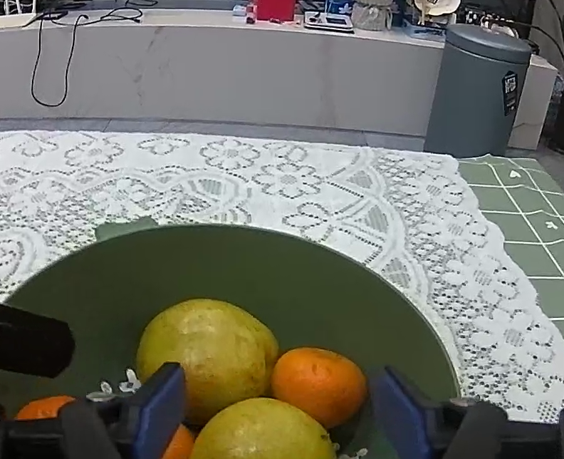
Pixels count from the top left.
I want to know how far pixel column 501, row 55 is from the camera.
Seen from the camera, pixel column 501, row 55 lies at a depth of 1.259m.

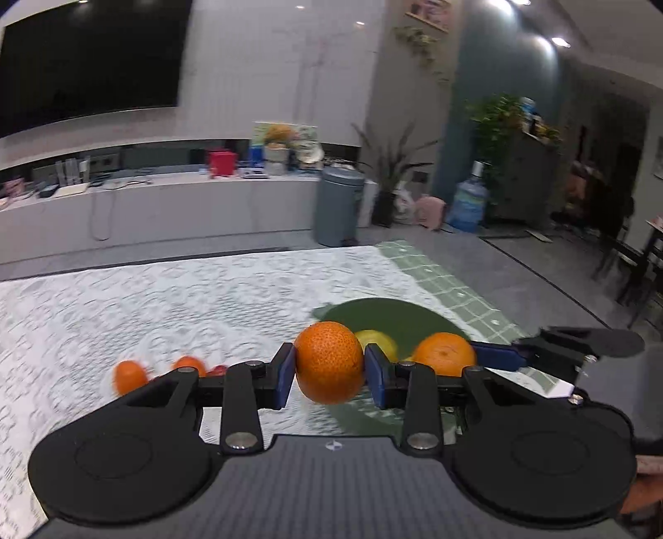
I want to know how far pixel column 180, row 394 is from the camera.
Seen from the camera, pixel column 180, row 394 lies at a depth of 0.078m.

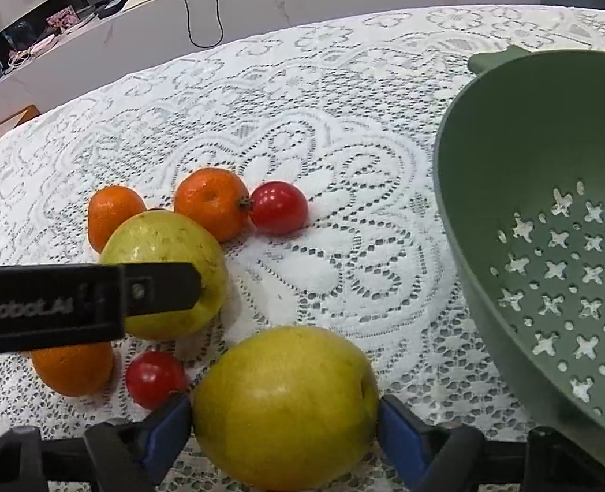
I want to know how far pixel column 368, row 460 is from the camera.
Seen from the camera, pixel column 368, row 460 lies at a depth of 0.156m.

